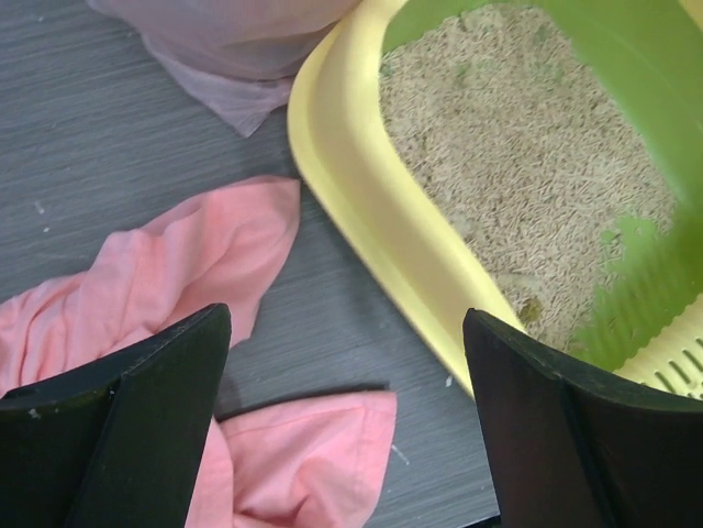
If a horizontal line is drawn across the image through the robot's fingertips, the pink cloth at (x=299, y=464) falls below it.
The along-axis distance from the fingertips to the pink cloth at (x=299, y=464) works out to 0.7 cm.
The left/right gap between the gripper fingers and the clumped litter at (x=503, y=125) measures 12.4 cm to the right.
